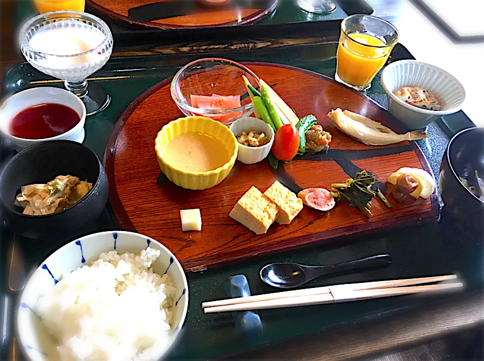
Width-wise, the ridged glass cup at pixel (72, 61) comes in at 0.08m.
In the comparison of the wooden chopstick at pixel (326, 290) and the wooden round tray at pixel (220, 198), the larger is the wooden round tray.
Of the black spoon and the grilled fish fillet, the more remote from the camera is the grilled fish fillet.
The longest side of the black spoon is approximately 0.11m.
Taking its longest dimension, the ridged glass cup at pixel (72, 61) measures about 0.11m.
